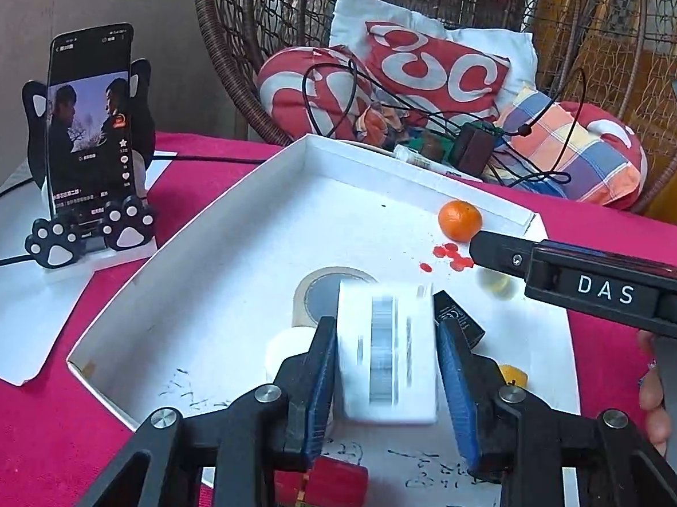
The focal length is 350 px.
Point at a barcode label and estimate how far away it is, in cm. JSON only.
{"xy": [383, 305], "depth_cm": 10.8}
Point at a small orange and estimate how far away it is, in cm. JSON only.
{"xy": [459, 218], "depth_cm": 31.2}
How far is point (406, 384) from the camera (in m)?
0.10
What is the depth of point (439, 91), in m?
0.76
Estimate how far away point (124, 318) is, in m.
0.15
